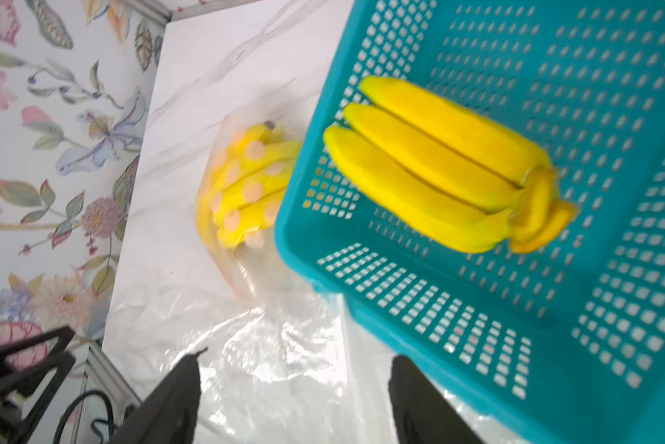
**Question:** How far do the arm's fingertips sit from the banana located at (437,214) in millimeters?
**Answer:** Approx. 186 mm

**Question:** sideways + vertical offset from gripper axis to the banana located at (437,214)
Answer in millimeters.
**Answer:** 111 mm to the right, then 23 mm down

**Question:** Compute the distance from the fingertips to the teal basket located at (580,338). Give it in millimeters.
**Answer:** Approx. 246 mm

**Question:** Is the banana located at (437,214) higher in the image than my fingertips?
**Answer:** Yes

